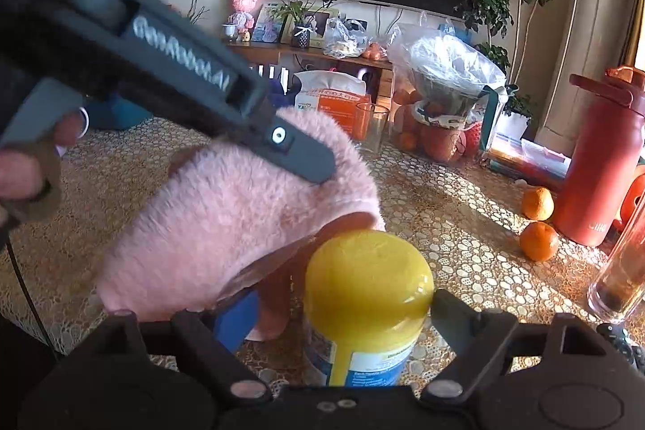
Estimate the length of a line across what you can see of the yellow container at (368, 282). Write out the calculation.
True size ≈ 5.0 cm
Edge pixels: (304, 308), (428, 308)
Apparent size = 428 − 304 = 124 px
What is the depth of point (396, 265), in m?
0.126
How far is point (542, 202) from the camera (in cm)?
41.8
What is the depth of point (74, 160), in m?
0.400
